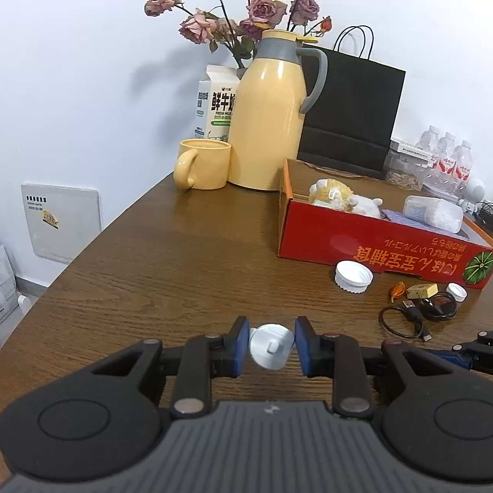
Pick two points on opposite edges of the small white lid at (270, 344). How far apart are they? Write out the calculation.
Real size ≈ 2.5 cm
Endpoints: (267, 369), (274, 323)
Apparent size = √((274 - 267)² + (369 - 323)²) = 47 px
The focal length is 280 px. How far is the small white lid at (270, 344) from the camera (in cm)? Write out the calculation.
Depth = focal length × real size / apparent size = 280 × 2.5 / 47 = 14.9 cm
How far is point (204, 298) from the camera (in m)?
0.245
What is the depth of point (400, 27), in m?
0.530
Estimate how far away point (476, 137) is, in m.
0.664
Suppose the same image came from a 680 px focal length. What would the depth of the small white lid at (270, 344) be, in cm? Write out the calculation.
Depth = focal length × real size / apparent size = 680 × 2.5 / 47 = 36.2 cm
